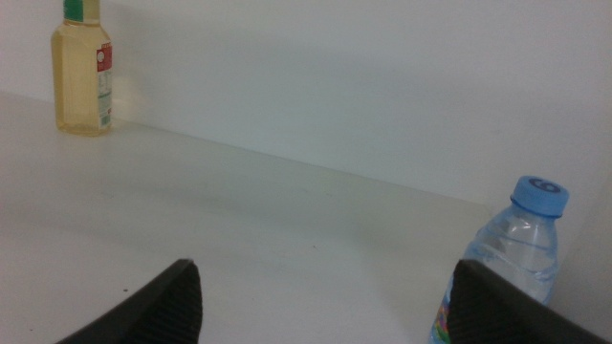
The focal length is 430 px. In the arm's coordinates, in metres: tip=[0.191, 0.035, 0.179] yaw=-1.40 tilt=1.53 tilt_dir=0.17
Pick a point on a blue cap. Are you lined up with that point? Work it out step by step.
Blue cap: pixel (538, 195)
Where the gripper would land if lowered straight down: below the image
Gap right in the image ≈ 0.134 m
Gap up in the image ≈ 0.134 m
Image right, in the arm's axes = (cos(yaw), sin(yaw)) = (cos(-1.40), sin(-1.40)) = (0.170, -0.985)
Image up, in the arm's axes = (-sin(yaw), cos(yaw)) = (0.985, 0.170)
Move = gap right · image right + gap up · image up = 0.134 · (0.170, -0.985) + 0.134 · (0.985, 0.170) = (0.155, -0.109) m
New position = tip + move = (0.191, 0.035) + (0.155, -0.109) = (0.346, -0.074) m
Distance to move = √(0.155² + (-0.109)²) = 0.189 m
Lined up (within 0.02 m)? 0.189 ≥ 0.02, so no
